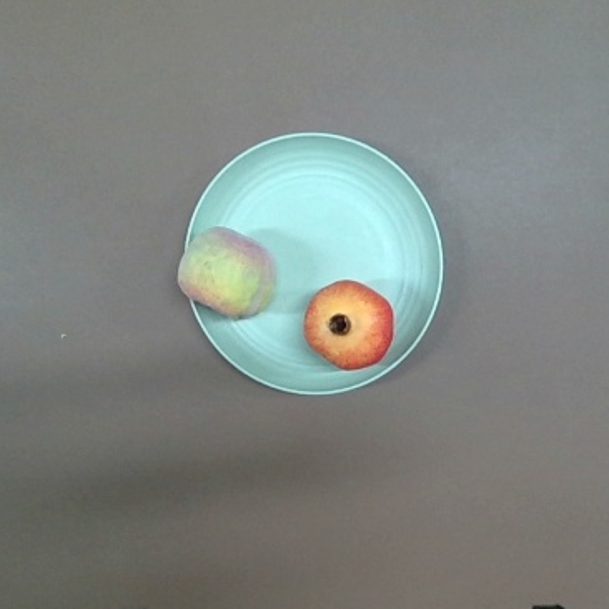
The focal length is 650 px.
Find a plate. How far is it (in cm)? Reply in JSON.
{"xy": [338, 213], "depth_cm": 56.5}
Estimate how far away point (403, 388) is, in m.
0.600
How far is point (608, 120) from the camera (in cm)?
55.9
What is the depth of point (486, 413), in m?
0.606
